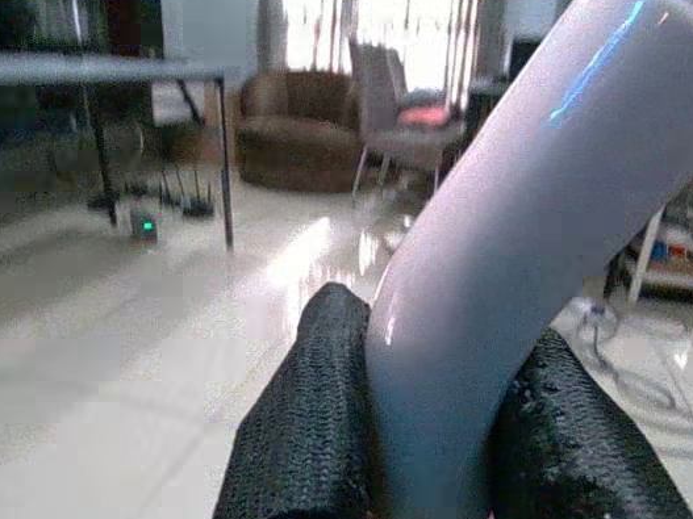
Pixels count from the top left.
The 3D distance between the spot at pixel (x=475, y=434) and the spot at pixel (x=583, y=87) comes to 0.045 m.
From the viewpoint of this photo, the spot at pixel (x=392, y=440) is 0.071 m away.
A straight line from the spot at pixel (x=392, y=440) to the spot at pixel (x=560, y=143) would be 0.044 m long.
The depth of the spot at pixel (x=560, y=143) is 0.063 m.
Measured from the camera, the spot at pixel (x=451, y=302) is 0.067 m away.
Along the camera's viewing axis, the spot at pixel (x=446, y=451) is 0.069 m out.
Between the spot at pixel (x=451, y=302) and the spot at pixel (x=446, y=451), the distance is 0.020 m.
